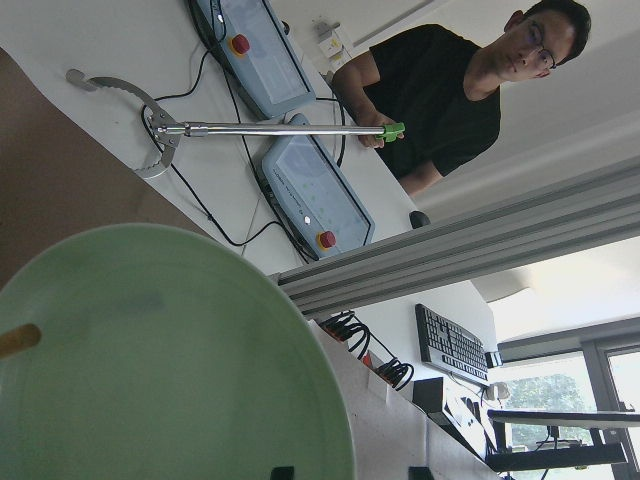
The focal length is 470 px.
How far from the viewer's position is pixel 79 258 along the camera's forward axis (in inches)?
8.63

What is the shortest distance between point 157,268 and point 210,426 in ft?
0.259

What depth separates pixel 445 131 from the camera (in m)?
1.489

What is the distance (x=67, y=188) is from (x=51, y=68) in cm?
22.4

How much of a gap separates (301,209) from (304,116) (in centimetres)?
26.6

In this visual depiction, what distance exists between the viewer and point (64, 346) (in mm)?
221

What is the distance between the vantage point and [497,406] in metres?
1.443

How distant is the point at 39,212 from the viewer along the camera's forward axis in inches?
13.74

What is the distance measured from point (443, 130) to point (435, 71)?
0.182 meters

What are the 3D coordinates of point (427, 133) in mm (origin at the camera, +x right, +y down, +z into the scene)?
(344, -352, 1496)

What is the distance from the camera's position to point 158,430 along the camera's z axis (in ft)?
0.701

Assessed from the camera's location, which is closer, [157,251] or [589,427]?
[157,251]

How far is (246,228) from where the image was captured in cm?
71.1

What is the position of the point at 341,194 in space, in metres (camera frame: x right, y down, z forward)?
(0.043, -0.098, 0.947)

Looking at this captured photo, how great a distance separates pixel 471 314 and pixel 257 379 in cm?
144.2

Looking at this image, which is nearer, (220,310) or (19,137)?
(220,310)

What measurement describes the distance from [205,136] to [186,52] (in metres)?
0.141

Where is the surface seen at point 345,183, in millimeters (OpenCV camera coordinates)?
(52, -123, 964)

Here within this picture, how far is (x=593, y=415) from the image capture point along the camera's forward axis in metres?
0.895

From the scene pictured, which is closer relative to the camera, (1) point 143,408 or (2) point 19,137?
(1) point 143,408

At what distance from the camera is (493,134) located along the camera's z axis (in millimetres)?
1490

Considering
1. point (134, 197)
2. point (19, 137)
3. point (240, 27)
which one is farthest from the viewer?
point (240, 27)

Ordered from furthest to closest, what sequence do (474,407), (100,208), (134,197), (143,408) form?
(474,407) > (134,197) > (100,208) > (143,408)
